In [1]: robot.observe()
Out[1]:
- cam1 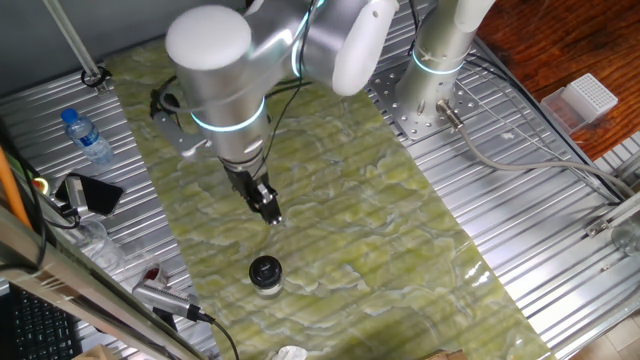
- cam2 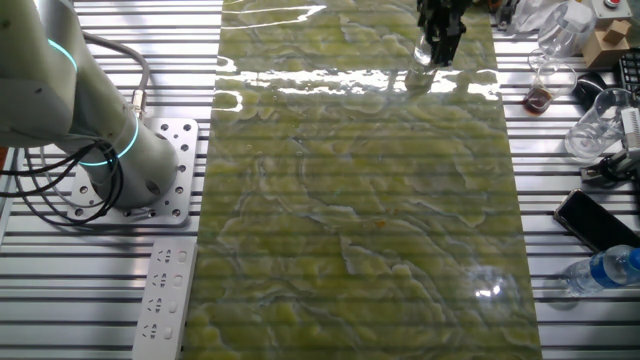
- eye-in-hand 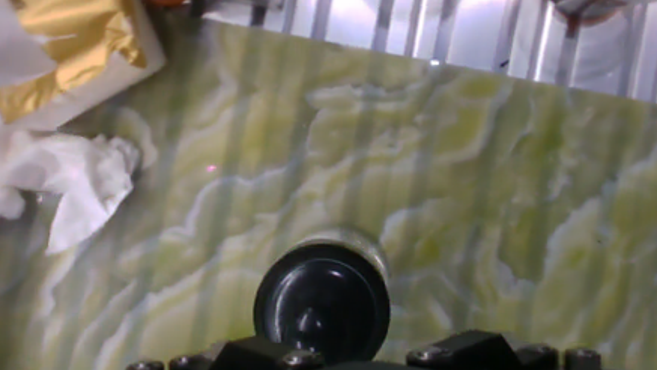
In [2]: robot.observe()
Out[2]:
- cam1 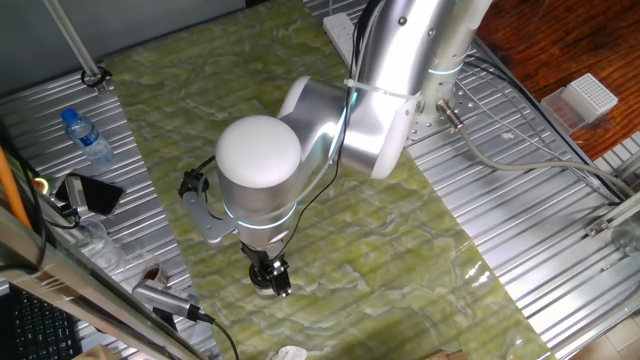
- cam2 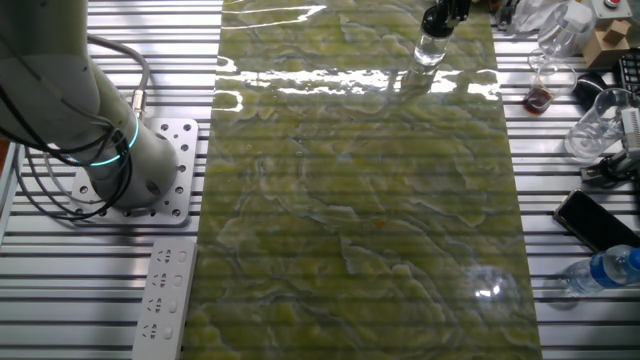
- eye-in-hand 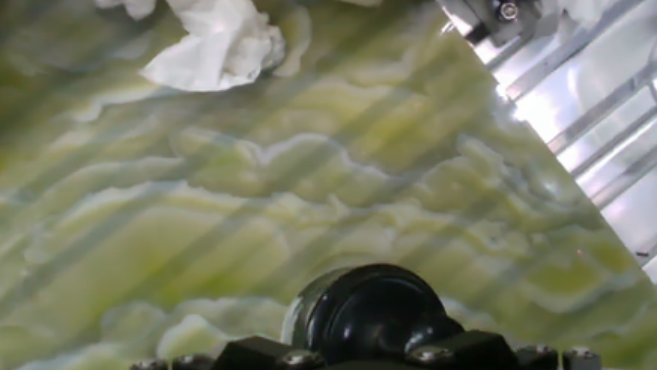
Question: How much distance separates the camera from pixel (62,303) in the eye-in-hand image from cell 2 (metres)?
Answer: 0.38m or so.

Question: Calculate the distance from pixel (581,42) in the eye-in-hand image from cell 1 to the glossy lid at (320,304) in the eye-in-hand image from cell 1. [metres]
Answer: 0.25m

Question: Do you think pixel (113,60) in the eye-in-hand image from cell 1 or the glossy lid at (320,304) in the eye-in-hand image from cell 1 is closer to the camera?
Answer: Closer: the glossy lid at (320,304) in the eye-in-hand image from cell 1

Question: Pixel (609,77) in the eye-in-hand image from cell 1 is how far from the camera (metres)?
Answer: It's roughly 0.41m from the lens.

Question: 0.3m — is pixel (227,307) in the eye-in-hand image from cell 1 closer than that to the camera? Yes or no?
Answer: No

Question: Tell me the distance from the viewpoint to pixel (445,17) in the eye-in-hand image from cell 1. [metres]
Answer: 0.42m or so.

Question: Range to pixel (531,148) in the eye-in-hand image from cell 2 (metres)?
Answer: Somewhere near 0.38m.

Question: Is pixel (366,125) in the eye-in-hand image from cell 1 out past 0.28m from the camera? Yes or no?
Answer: Yes

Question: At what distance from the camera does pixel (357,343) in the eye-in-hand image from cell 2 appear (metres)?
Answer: I'd estimate 0.22m.

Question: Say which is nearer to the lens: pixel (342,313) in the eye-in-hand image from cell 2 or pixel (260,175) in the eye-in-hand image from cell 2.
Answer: Pixel (342,313) in the eye-in-hand image from cell 2, by the look of it.

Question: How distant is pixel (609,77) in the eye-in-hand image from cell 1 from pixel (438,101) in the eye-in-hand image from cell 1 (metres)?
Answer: The distance is about 0.11m.

